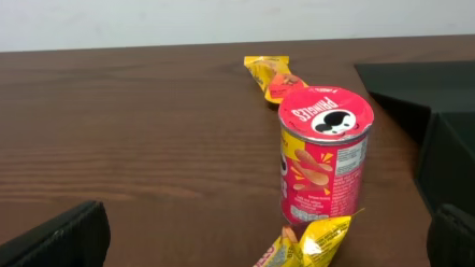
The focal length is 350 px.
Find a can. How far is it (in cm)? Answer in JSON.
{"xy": [324, 113], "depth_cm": 25.3}
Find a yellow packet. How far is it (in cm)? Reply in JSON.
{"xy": [276, 80], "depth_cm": 44.0}
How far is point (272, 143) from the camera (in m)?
0.383
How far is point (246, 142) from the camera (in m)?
0.386
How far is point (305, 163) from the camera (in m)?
0.241
